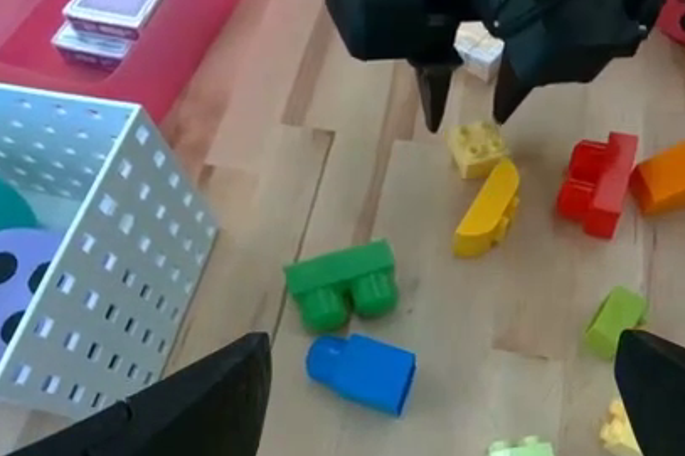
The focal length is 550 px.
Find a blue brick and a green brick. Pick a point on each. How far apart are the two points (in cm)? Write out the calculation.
Blue brick: at (366, 369), depth ≈ 29.5 cm
Green brick: at (339, 283), depth ≈ 31.9 cm
Offset in the image plane ≈ 4.8 cm
Depth offset = 31.9 - 29.5 = 2.4 cm
Distance = sqrt(offset in the image plane^2 + depth offset^2) = sqrt(4.8^2 + 2.4^2) = 5.4 cm
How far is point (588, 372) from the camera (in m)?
0.322
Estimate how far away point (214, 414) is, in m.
0.081
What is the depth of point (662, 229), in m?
0.361
